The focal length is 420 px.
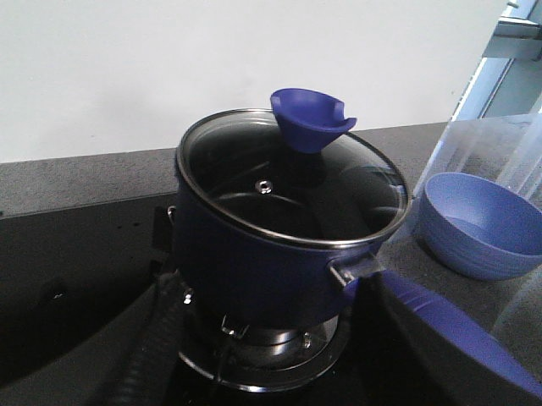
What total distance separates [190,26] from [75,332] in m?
0.334

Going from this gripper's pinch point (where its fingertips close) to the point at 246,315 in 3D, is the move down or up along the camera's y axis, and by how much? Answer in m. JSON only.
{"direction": "down", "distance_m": 0.050}

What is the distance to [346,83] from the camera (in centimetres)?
65.2

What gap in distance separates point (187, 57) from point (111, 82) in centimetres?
9.1

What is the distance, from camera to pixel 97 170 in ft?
1.606

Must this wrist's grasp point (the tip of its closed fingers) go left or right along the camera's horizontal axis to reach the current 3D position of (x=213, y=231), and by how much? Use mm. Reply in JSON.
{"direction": "left", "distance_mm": 34}

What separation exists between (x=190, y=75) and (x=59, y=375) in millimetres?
478

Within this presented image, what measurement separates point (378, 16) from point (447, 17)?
150mm

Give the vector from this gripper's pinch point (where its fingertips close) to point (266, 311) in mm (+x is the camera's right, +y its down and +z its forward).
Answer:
(-3, 46, 147)

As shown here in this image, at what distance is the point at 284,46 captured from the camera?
0.554m

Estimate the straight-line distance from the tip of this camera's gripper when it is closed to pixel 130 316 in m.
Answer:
0.042

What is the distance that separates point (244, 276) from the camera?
25.2 centimetres

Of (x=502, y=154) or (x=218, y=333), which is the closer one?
(x=218, y=333)

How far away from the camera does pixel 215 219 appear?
0.784ft

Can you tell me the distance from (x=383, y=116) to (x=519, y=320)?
16.30 inches

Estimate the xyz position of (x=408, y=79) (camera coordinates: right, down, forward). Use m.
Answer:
(0.236, -0.185, 0.723)

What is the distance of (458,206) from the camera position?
20.95 inches

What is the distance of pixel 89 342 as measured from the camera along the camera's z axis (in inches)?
3.00

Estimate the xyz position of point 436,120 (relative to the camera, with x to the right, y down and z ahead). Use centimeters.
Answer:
(33.4, -13.3, 85.0)

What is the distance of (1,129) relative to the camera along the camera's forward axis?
0.438 m

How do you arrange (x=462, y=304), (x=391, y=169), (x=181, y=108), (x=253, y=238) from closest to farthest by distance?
(x=253, y=238), (x=391, y=169), (x=462, y=304), (x=181, y=108)

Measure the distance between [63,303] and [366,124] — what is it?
0.561m

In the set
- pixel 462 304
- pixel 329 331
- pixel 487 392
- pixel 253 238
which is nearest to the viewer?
pixel 487 392

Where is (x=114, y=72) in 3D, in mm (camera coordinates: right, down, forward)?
(-172, -125, 460)

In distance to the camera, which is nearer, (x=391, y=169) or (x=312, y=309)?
(x=312, y=309)

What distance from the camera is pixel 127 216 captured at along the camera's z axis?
0.433 m
